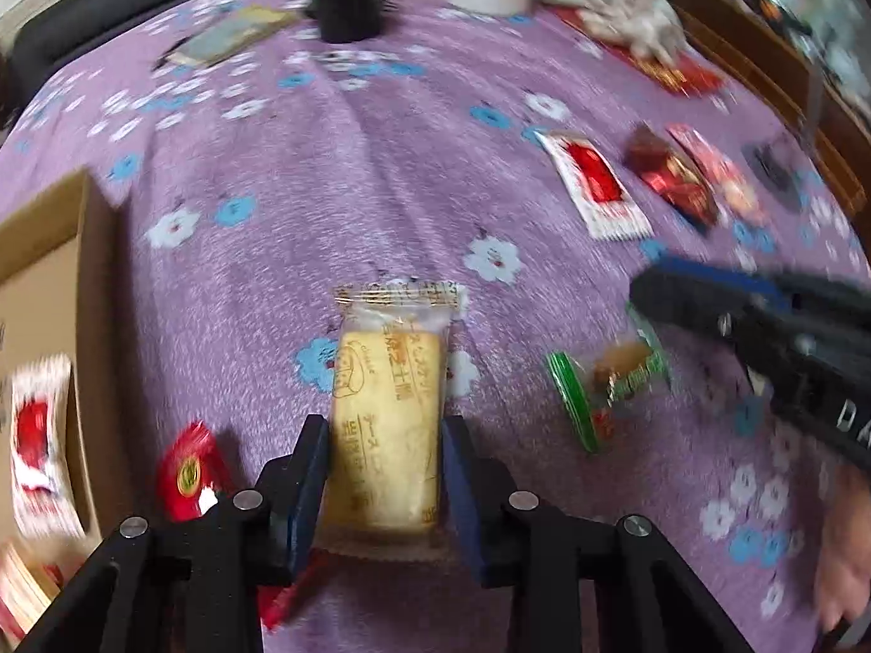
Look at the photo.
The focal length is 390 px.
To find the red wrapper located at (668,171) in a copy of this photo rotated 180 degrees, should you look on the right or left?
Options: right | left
left
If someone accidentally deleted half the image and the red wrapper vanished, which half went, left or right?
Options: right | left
right
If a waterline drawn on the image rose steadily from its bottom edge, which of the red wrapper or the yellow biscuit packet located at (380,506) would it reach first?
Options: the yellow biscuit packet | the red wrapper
the yellow biscuit packet
